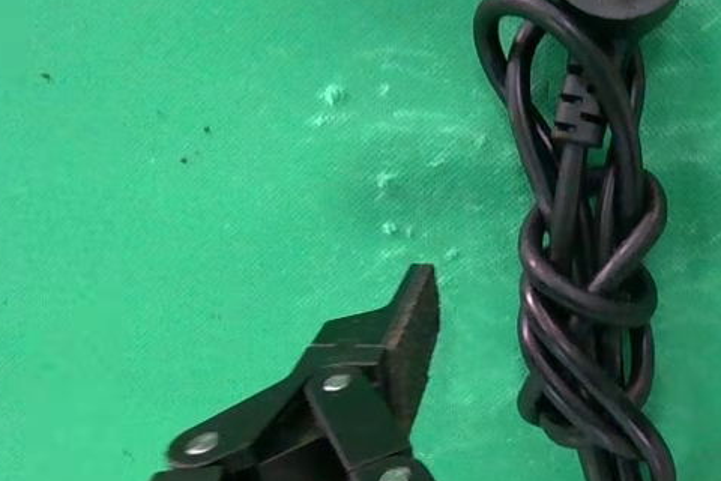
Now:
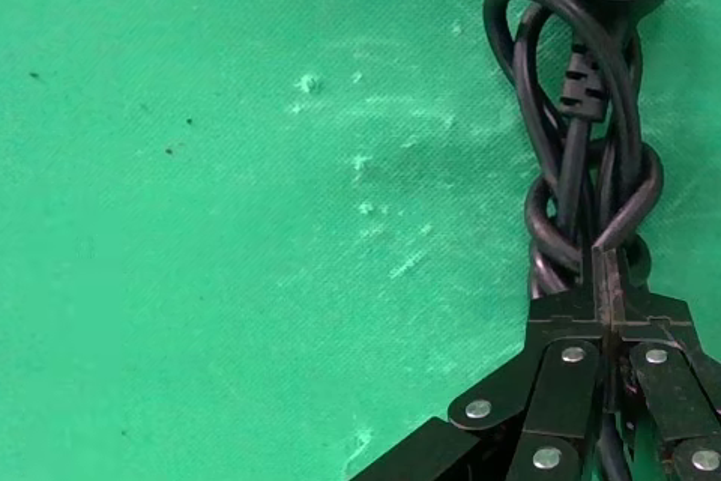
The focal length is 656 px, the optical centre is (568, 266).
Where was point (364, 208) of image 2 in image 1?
[387, 227]
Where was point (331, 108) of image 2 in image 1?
[355, 122]
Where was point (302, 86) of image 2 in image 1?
[326, 97]
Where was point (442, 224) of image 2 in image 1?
[468, 248]
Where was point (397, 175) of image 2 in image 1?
[422, 194]
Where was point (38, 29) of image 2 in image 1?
[52, 28]
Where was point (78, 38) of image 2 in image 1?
[94, 39]
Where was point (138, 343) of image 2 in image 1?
[145, 360]
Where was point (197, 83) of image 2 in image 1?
[215, 90]
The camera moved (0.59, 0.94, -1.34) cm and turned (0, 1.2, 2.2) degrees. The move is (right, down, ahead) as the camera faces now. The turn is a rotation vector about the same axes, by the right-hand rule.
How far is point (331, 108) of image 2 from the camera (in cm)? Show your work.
Same point in image 1: (355, 122)
Lens distortion: small
Without the rotation = (355, 122) rotated by (0, -1.2, -2.2) degrees = (334, 130)
Disparity in y = 130 - 108 = 22 px
Pixels from centre = 130 - 266 = -136 px
Depth = (focal length * move down - pixels from centre * move ahead) / disparity = (656 * 0.94 - (-136) * (-1.34)) / 22 = (616.64 - 182.24) / 22 = 434.4 / 22 = 19.7 cm
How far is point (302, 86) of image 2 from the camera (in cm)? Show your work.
Same point in image 1: (326, 97)
Lens distortion: small
Without the rotation = (326, 97) rotated by (0, -1.2, -2.2) degrees = (304, 105)
Disparity in y = 105 - 86 = 19 px
Pixels from centre = 105 - 266 = -161 px
Depth = (focal length * move down - pixels from centre * move ahead) / disparity = (656 * 0.94 - (-161) * (-1.34)) / 19 = (616.64 - 215.74) / 19 = 400.9 / 19 = 21.1 cm
